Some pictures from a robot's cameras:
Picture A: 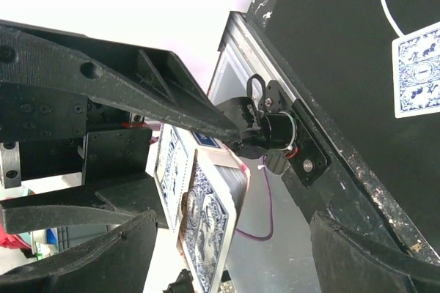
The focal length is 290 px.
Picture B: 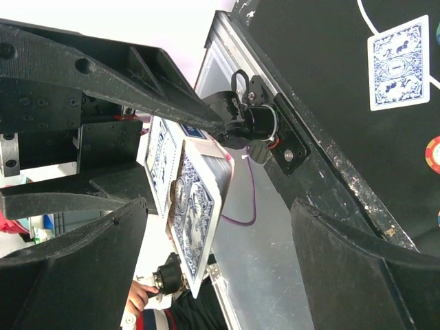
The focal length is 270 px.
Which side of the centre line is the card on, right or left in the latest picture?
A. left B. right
B
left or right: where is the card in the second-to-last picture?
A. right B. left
A
